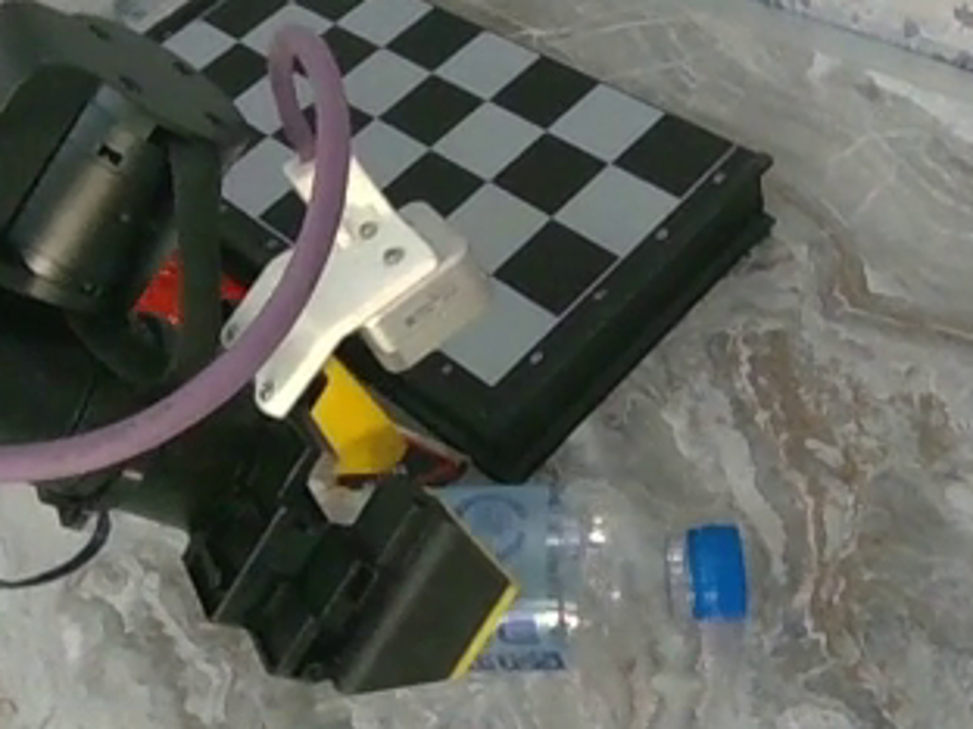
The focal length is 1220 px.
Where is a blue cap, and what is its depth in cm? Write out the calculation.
Location: (718, 584)
Endpoints: (713, 524), (720, 617)
Size in pixels = √((720 − 713)² + (617 − 524)²) = 93 px
Physical size ≈ 3.1 cm
Distance from the camera = focal length × physical size ÷ size in pixels = 1220 × 3.1 ÷ 93 = 40.7 cm
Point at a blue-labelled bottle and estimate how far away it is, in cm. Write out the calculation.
Location: (609, 577)
Endpoints: (592, 493), (592, 655)
Size in pixels = 655 − 493 = 162 px
Physical size ≈ 6.2 cm
Distance from the camera = focal length × physical size ÷ size in pixels = 1220 × 6.2 ÷ 162 = 46.7 cm
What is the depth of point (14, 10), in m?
0.297
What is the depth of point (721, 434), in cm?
49.1
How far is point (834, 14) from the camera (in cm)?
66.1
